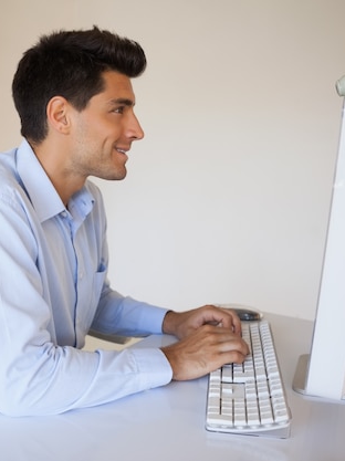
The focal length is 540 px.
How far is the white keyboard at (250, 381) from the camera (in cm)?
81.7
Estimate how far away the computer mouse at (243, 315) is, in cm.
128.6
